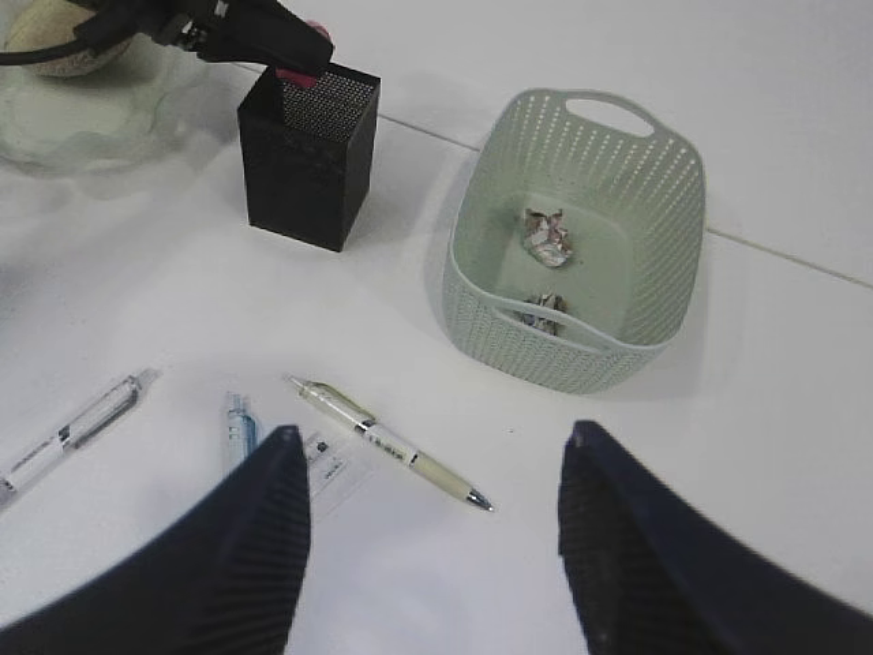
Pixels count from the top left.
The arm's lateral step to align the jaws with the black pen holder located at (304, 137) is 7 centimetres to the left.
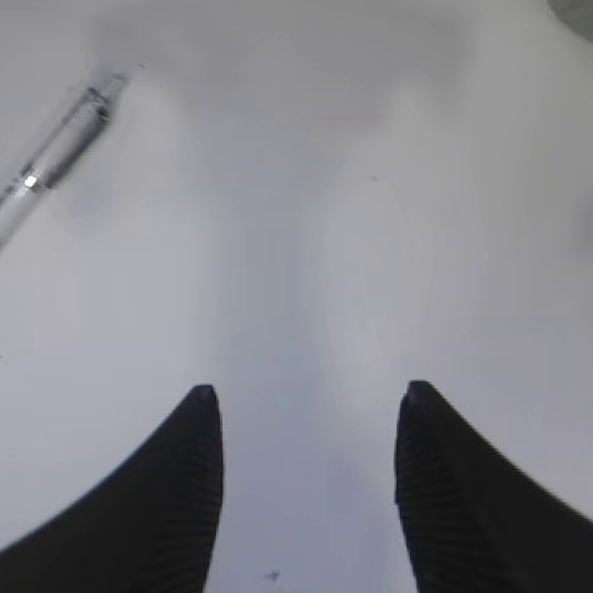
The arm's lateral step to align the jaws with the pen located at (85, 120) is 10 centimetres to the left.
